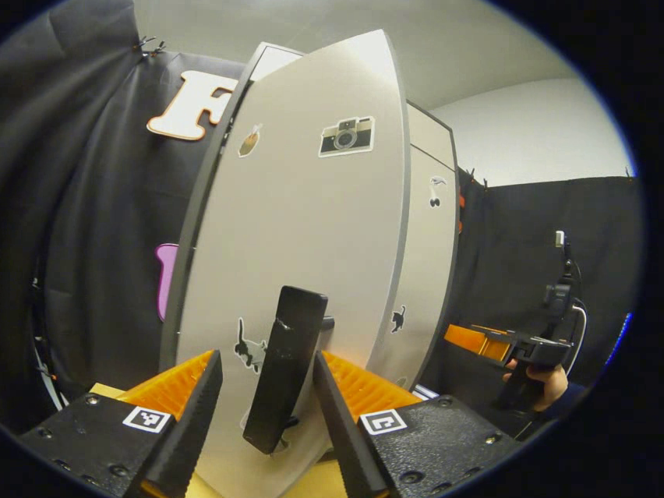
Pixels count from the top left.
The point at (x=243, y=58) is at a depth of 59.8 cm.
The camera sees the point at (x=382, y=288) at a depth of 14.1 cm.
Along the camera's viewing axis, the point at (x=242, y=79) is 30.0 cm out.
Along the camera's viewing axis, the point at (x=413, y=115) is 46.4 cm out.
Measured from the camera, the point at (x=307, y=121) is 20.9 cm away.
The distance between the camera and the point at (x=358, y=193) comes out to 16.4 cm.
